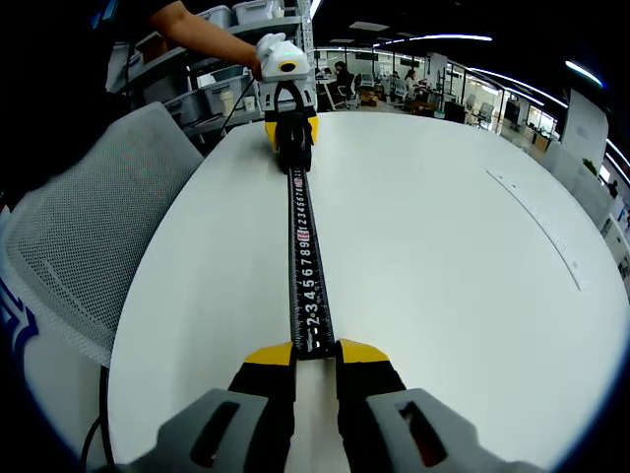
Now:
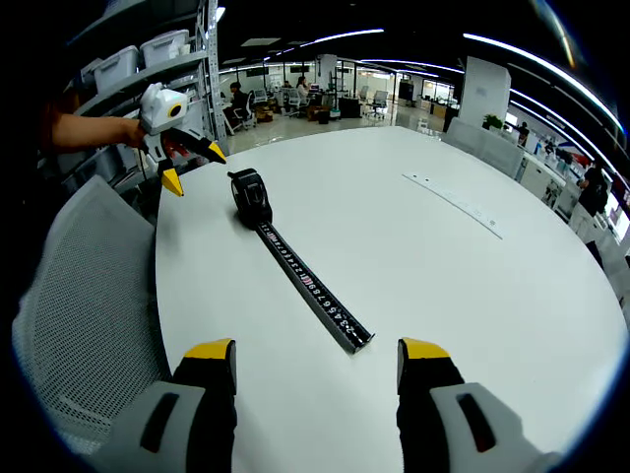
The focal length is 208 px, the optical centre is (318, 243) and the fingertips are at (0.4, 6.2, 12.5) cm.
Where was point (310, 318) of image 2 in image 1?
[282, 283]
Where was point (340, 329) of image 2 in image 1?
[299, 313]
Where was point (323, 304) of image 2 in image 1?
[301, 272]
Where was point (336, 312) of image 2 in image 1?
[311, 289]
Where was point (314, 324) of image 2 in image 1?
[282, 292]
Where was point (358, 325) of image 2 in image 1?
[326, 320]
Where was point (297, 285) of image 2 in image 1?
[290, 239]
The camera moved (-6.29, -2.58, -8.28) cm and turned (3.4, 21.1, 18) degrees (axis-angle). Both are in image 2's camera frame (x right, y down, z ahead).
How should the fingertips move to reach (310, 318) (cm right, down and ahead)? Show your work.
In image 1: (282, 283)
Lens distortion: small
Corrected for the turn = (282, 283) rotated by (-3.4, -21.1, -18) degrees = (213, 326)
Disparity in x = 213 - 310 = -97 px
Pixels from centre = 213 - 318 = -105 px
Depth = (focal length * move right - pixels from centre * move ahead) / disparity = (208 * (-6.29) - (-105) * (-8.28)) / (-97) = (-1308.32 - 869.4) / (-97) = -2177.72 / (-97) = 22.5 cm
Right of the camera: about -0.9 cm
Down from the camera: about 8.5 cm
Offset = (right, down, depth) - fingertips = (-0.9, 8.5, 22.5) - (0.4, 6.2, 12.5) = (-1.3, 2.3, 10.0) cm
Between the fingers? no
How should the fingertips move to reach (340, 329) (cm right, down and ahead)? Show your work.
In image 1: (299, 313)
Lens distortion: small
Corrected for the turn = (299, 313) rotated by (-3.4, -21.1, -18) degrees = (244, 349)
Disparity in x = 244 - 340 = -96 px
Pixels from centre = 244 - 318 = -74 px
Depth = (focal length * move right - pixels from centre * move ahead) / disparity = (208 * (-6.29) - (-74) * (-8.28)) / (-96) = (-1308.32 - 612.72) / (-96) = -1921.04 / (-96) = 20.0 cm
Right of the camera: about 2.2 cm
Down from the camera: about 8.8 cm
Offset = (right, down, depth) - fingertips = (2.2, 8.8, 20.0) - (0.4, 6.2, 12.5) = (1.8, 2.6, 7.5) cm
Between the fingers? no
